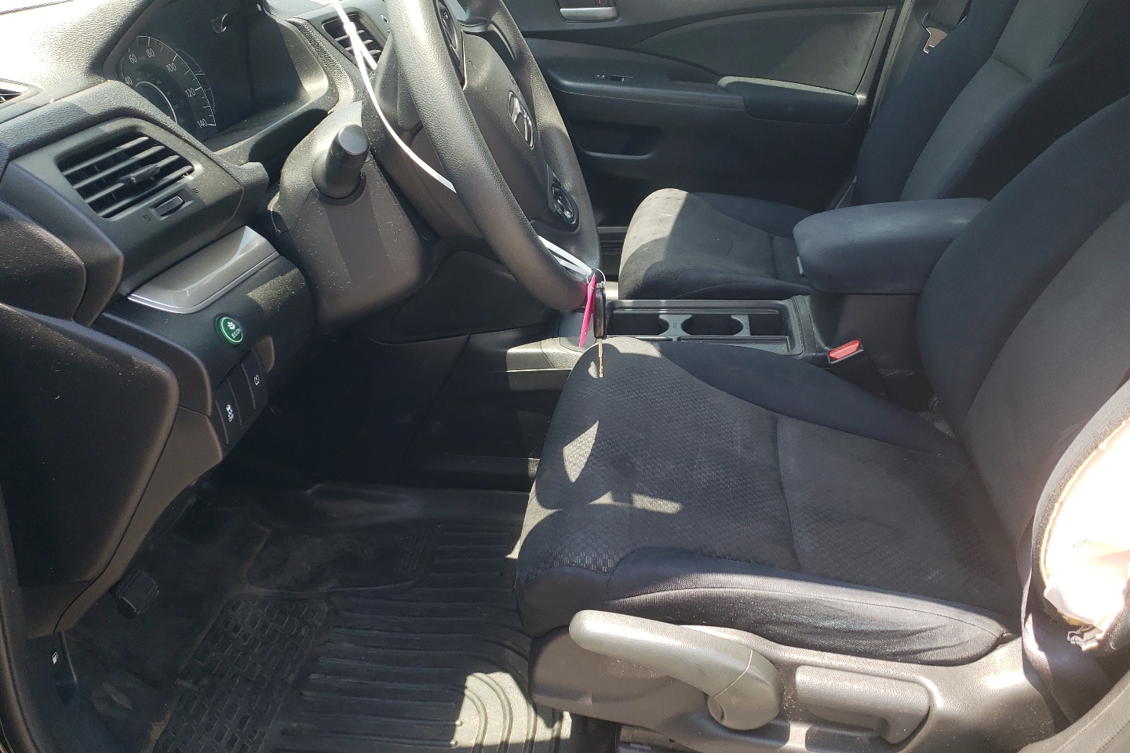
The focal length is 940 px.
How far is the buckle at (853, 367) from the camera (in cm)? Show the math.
Edge pixels: (847, 341), (881, 396)
True span ≈ 8.1 cm
Span in pixels = √((881 − 847)² + (396 − 341)²) = 65 px
Depth = focal length × true span / span in pixels = 940 × 8.1 / 65 = 117.1 cm
